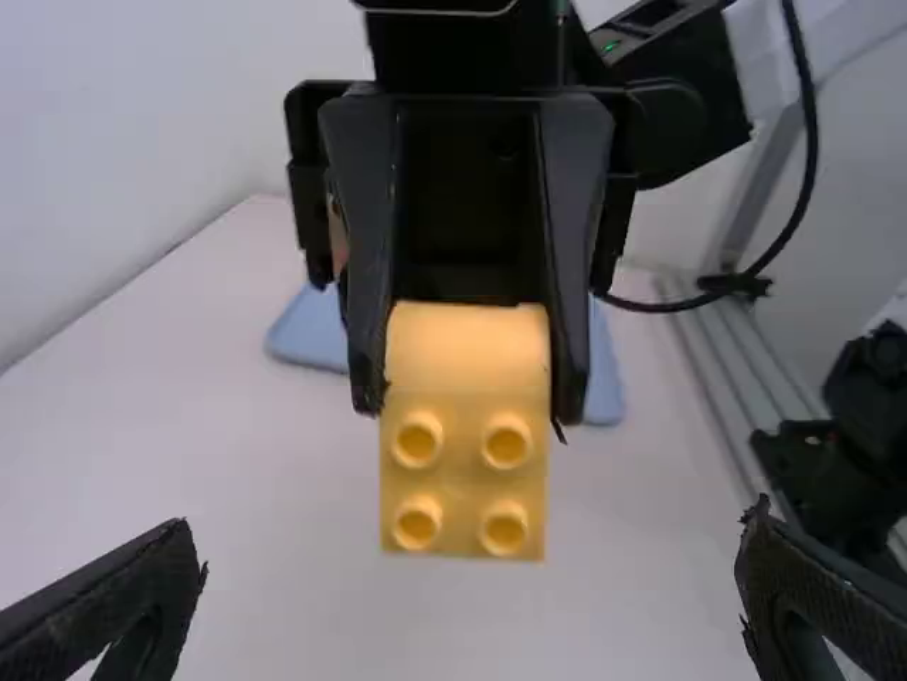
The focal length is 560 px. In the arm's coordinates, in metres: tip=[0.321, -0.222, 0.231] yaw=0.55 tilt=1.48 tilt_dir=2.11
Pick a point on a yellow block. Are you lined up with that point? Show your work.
Yellow block: pixel (466, 427)
Going straight down, the gripper lands: below the image
Offset right in the image ≈ -0.001 m
Offset up in the image ≈ 0.015 m
Image right, in the arm's axes = (cos(yaw), sin(yaw)) = (cos(0.55), sin(0.55)) = (0.853, 0.523)
Image up, in the arm's axes = (-sin(yaw), cos(yaw)) = (-0.523, 0.853)
Move = offset right · image right + offset up · image up = -0.001 · (0.853, 0.523) + 0.015 · (-0.523, 0.853) = (-0.009, 0.012) m
Goal = tip + move = (0.321, -0.222) + (-0.009, 0.012) = (0.312, -0.210) m
Length of the move = √((-0.009)² + 0.012²) = 0.015 m
Lined up (within 0.02 m)? 0.015 < 0.02, so yes
